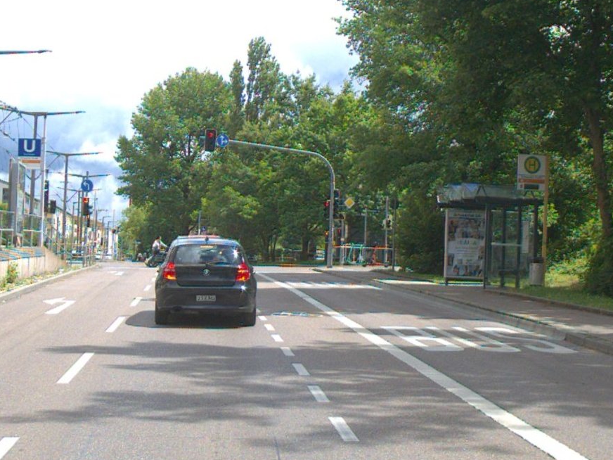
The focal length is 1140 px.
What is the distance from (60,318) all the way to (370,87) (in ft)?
76.7

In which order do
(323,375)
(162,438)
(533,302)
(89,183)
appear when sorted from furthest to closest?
(89,183) > (533,302) > (323,375) > (162,438)

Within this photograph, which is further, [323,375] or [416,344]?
[416,344]

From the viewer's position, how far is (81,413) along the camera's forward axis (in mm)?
9520

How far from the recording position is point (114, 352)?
14.4 metres

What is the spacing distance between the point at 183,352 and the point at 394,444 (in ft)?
21.7

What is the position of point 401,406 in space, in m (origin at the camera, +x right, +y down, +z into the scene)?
(0.85, 1.52, 10.28)

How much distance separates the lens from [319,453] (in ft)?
26.5

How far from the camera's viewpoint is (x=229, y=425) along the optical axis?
29.5ft

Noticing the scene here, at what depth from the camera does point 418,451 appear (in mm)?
8109

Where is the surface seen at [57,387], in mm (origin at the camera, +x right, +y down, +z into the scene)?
(-2460, 1490, 11127)

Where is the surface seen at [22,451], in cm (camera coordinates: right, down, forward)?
(-199, 147, 783)

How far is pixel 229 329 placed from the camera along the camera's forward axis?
18.3 metres

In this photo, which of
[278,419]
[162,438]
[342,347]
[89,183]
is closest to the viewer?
[162,438]

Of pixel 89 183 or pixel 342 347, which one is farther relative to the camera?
pixel 89 183

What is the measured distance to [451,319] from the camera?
21.4 m

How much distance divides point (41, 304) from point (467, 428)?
15247mm

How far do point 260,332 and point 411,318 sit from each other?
436 centimetres

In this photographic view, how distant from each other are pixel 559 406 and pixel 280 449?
355 cm

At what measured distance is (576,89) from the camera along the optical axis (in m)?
27.4

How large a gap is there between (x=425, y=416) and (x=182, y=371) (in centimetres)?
370

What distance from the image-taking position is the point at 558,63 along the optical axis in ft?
93.6

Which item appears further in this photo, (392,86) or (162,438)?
(392,86)
